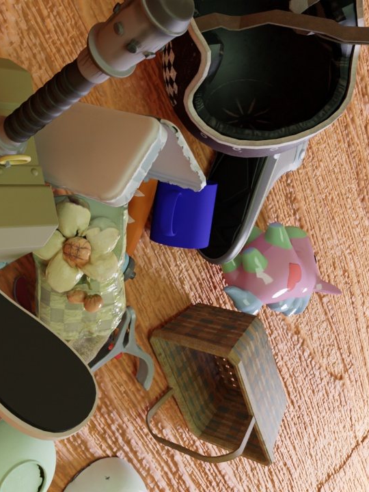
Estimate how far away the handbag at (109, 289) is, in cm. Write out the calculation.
Edge pixels: (81, 196), (78, 340)
Actual size ≈ 15.6 cm
Apparent size = √((81 − 78)² + (340 − 196)²) = 144 px
Focal length ≈ 630 px
Depth = focal length × actual size / apparent size = 630 × 15.6 / 144 = 68.2 cm
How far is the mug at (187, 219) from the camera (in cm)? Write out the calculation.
Edge pixels: (177, 185), (177, 247)
Actual size ≈ 8.1 cm
Apparent size = 247 − 185 = 62 px
Depth = focal length × actual size / apparent size = 630 × 8.1 / 62 = 82.3 cm
